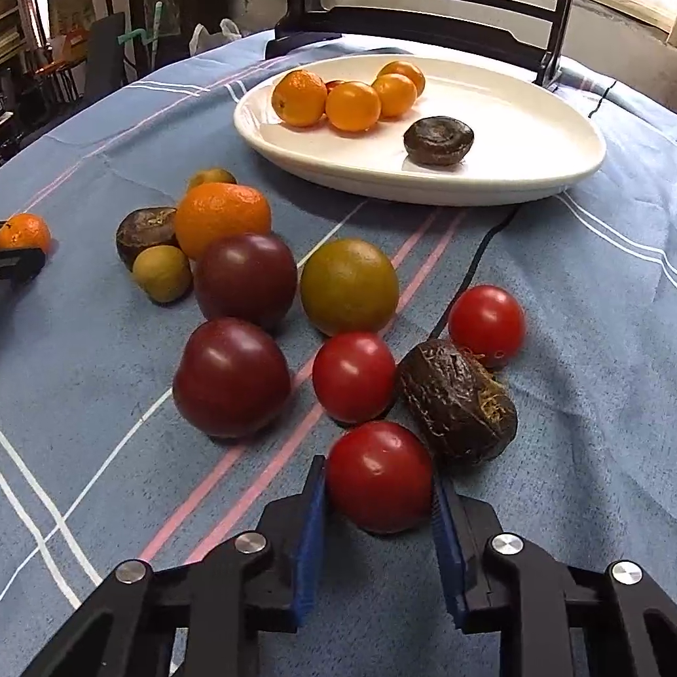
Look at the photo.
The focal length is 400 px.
To grasp the glossy red tomato at (380, 475), what opening width is needed, in centimeters? Reply in plain English. Answer: I'd estimate 2.9 cm.
